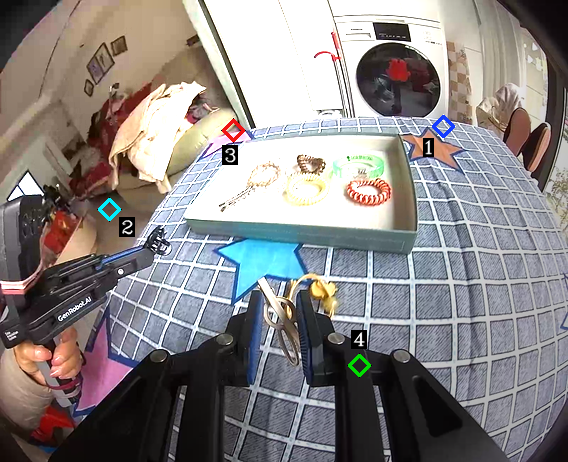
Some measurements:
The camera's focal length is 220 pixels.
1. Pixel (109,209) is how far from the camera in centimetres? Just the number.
192.3
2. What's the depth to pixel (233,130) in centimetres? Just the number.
112.2
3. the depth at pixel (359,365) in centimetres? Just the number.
6.1
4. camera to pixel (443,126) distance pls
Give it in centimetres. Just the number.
32.1
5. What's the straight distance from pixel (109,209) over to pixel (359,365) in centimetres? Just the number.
272.9
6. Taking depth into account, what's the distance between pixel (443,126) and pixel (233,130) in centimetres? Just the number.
108.1
